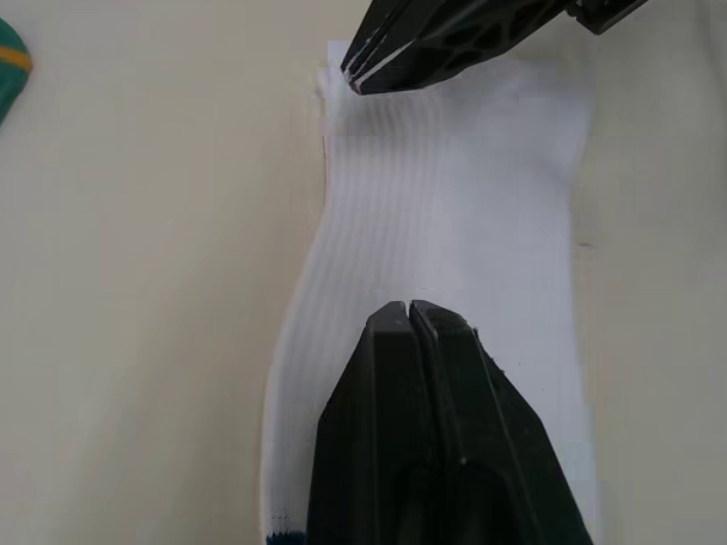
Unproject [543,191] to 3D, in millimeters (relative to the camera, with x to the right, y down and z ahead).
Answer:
(54, -24, 141)

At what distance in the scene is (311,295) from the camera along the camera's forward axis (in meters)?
0.11

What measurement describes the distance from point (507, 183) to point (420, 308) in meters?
0.07

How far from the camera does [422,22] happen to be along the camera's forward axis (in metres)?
0.11

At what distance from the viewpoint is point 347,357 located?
0.10 m

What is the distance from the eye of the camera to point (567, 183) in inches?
5.88

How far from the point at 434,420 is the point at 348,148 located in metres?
0.10

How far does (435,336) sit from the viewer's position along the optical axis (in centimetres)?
7.2

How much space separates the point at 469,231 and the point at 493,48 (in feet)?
0.16

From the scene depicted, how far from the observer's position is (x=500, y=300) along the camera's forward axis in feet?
0.39

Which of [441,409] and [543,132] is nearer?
[441,409]

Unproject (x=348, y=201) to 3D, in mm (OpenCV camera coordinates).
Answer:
(-4, -19, 128)

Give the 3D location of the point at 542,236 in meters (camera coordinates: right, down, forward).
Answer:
(0.050, -0.010, 0.132)

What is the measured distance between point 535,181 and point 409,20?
6.0 cm

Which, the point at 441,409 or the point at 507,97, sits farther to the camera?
the point at 507,97

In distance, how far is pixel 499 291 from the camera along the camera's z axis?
12.0 cm

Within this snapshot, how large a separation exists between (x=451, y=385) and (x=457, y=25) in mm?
89

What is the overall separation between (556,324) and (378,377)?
0.237 feet

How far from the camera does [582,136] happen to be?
0.17 metres

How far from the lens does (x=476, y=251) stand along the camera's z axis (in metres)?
0.12
